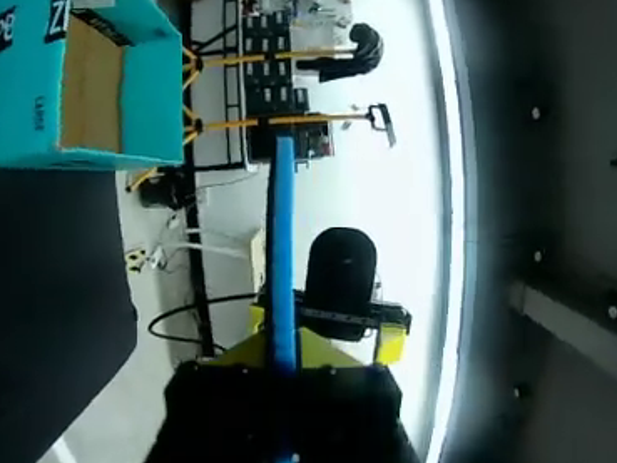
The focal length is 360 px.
Operator: How far away from the viewer does the spot at (502, 191) sit in meters? Roughly is fine. Digits only.
Robot: 3.0
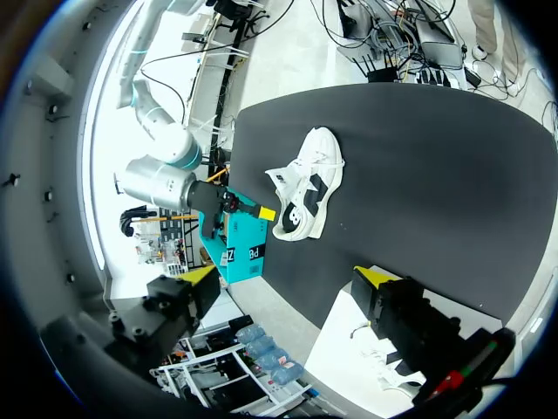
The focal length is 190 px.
Operator: How far away from the viewer does the spot at (196, 235) sit in meters? Roughly is fine. Digits only.
Robot: 3.4
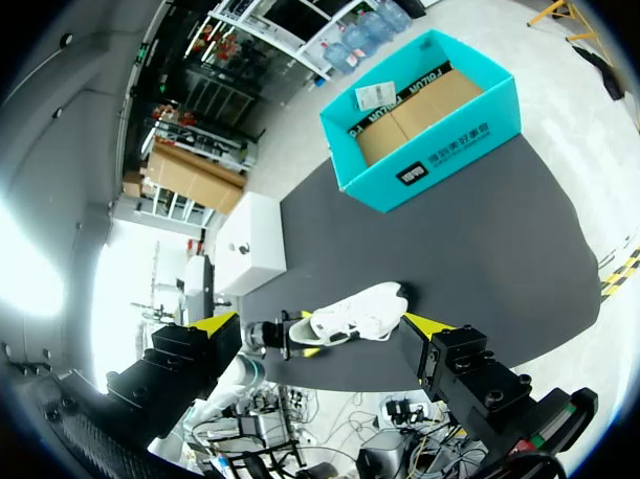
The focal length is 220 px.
Operator: How far away from the viewer does the spot at (150, 249) sit in meters? Roughly is fine. Digits only.
Robot: 3.8
